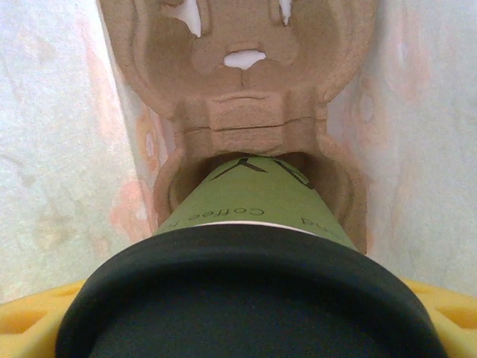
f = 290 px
In a depth map where nearer surfaces are rendered brighter, which of the takeout coffee or the round black lid would appear brighter? -> the round black lid
Imagine walking toward the camera from a point far beyond both objects along its line of sight. Which would you reach first, the round black lid or the takeout coffee? -> the takeout coffee
